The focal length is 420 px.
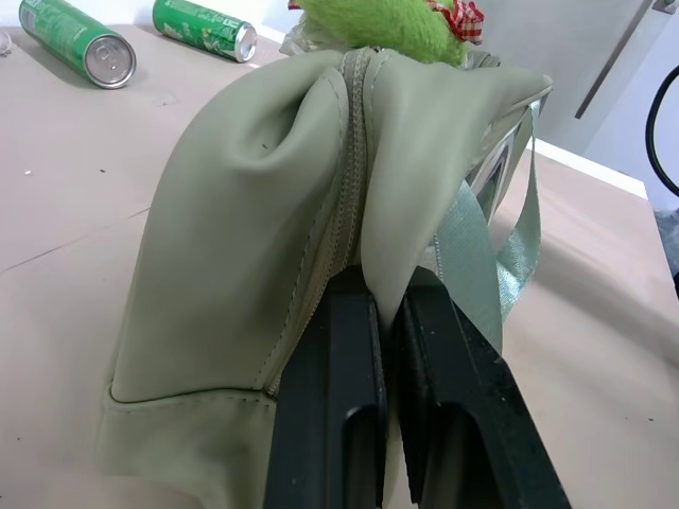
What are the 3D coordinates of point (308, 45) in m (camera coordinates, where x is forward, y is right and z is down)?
(0.126, -0.010, -0.064)

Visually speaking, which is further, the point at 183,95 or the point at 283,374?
the point at 183,95

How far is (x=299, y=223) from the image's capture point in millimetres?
89

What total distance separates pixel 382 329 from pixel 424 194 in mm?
26

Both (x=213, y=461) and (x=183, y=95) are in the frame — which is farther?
(x=183, y=95)

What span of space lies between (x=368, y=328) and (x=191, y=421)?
0.061 meters

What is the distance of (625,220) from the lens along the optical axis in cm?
51.3

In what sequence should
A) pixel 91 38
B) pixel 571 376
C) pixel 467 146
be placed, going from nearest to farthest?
pixel 467 146
pixel 571 376
pixel 91 38

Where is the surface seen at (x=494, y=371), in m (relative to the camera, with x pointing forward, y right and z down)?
(0.063, 0.023, 0.018)

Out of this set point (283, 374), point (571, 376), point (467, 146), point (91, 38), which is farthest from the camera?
point (91, 38)

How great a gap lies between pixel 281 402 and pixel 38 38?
532mm

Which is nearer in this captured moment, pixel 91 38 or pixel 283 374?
pixel 283 374

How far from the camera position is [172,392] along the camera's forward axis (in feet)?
0.318

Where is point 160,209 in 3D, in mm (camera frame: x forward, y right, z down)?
(83, -36, -9)

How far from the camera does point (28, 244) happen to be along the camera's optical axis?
22.9 cm

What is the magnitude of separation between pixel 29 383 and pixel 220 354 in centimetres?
13.0

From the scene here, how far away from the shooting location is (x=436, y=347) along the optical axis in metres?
0.064

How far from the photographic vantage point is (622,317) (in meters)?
0.334

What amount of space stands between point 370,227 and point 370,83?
1.32 inches

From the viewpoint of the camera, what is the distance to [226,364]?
9.7 cm

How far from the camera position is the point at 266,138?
88 mm

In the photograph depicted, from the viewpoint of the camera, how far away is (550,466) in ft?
0.178
